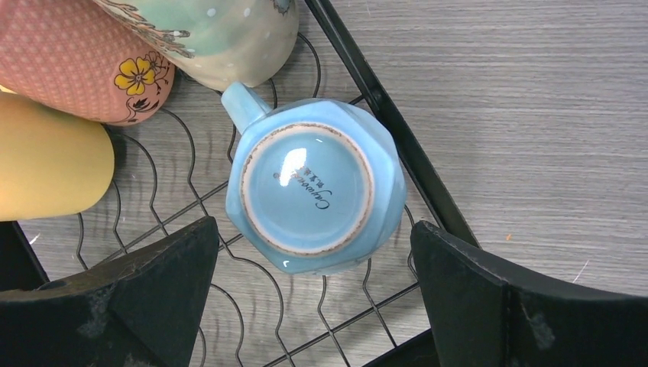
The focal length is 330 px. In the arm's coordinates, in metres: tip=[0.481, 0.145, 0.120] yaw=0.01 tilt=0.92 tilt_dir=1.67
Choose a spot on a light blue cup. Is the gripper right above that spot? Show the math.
Light blue cup: at (318, 190)
Going straight down, the gripper lands at: (313, 227)
Offset right in the image ≈ 0.006 m
Offset up in the image ≈ 0.015 m
Image right, in the arm's axes = (cos(yaw), sin(yaw)) = (cos(0.01), sin(0.01)) = (1.000, 0.010)
Image up, in the arm's axes = (-sin(yaw), cos(yaw)) = (-0.010, 1.000)
Move = offset right × image right + offset up × image up = 0.006 × (1.000, 0.010) + 0.015 × (-0.010, 1.000) = (0.006, 0.015) m
Goal = tip + move = (0.481, 0.145) + (0.006, 0.015) = (0.487, 0.160) m
Distance to move = √(0.006² + 0.015²) = 0.016 m
Lined up (within 0.02 m)? 0.016 < 0.02, so yes
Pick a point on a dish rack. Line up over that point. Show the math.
Dish rack: at (244, 319)
Going straight down, the gripper lands at: (313, 227)
Offset right in the image ≈ -0.063 m
Offset up in the image ≈ -0.075 m
Image right, in the arm's axes = (cos(yaw), sin(yaw)) = (cos(0.01), sin(0.01)) = (1.000, 0.010)
Image up, in the arm's axes = (-sin(yaw), cos(yaw)) = (-0.010, 1.000)
Move = offset right × image right + offset up × image up = -0.063 × (1.000, 0.010) + (-0.075) × (-0.010, 1.000) = (-0.062, -0.076) m
Goal = tip + move = (0.481, 0.145) + (-0.062, -0.076) = (0.419, 0.069) m
Distance to move = √((-0.062)² + (-0.076)²) = 0.098 m
Lined up before the move (within 0.02 m)? 0.098 ≥ 0.02, so no
